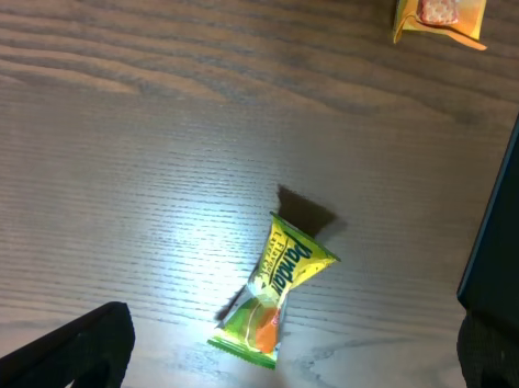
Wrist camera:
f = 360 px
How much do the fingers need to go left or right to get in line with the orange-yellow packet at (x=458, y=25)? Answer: Right: 9.9 centimetres
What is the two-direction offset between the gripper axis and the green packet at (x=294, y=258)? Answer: Right: 0.1 centimetres / down: 6.8 centimetres
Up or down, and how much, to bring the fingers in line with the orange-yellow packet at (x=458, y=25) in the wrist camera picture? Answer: Up: 7.2 centimetres
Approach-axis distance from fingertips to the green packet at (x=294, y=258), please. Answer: About 12.5 centimetres
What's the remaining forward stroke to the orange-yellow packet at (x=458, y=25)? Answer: About 16.5 centimetres
